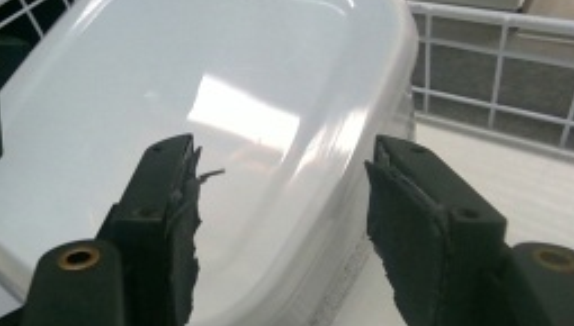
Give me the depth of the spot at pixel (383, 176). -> 3.8 inches
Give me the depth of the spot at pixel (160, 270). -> 2.9 inches
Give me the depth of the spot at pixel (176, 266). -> 3.1 inches
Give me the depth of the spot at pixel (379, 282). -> 6.5 inches
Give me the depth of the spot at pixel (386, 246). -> 3.9 inches
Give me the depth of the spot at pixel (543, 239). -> 6.7 inches
